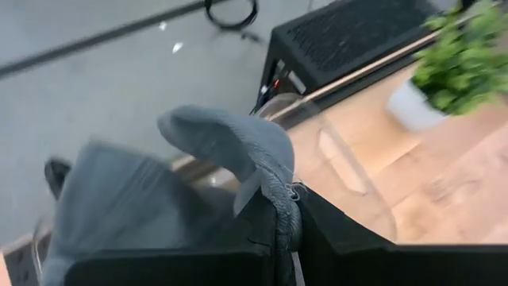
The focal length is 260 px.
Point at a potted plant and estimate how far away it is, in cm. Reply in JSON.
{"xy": [459, 79], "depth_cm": 26.5}
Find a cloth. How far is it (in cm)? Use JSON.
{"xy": [129, 207], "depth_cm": 15.6}
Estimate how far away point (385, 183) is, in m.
0.34
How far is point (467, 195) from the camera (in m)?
0.35
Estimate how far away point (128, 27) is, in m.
1.44
